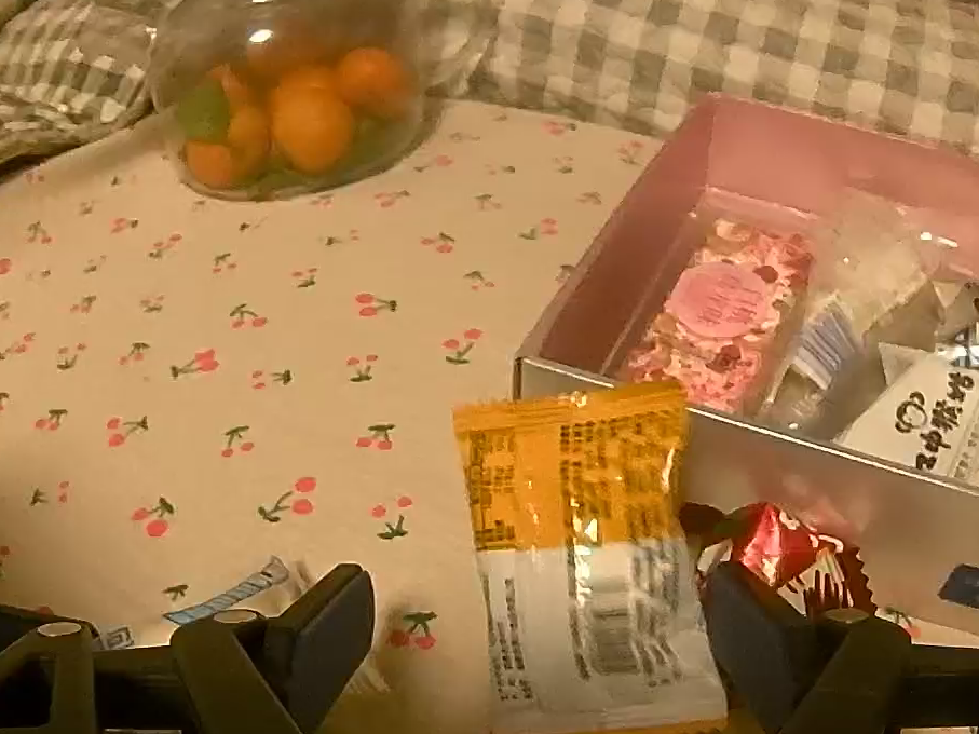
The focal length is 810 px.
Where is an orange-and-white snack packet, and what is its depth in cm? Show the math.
Position in the image: (590, 558)
Edge pixels: (481, 580), (688, 556)
Apparent span = sqrt((688 - 481)**2 + (580 - 556)**2) = 208 px
Real span ~ 3.9 cm
Distance from the camera = focal length * real span / apparent span = 810 * 3.9 / 208 = 15.2 cm
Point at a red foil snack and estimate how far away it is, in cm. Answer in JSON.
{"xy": [790, 558], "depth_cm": 16.8}
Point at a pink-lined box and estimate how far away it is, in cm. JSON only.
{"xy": [909, 159], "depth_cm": 30.5}
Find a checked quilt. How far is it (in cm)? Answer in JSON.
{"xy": [758, 40], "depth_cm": 36.4}
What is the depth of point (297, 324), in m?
0.279
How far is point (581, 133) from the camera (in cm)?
38.7
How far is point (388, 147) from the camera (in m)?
0.367
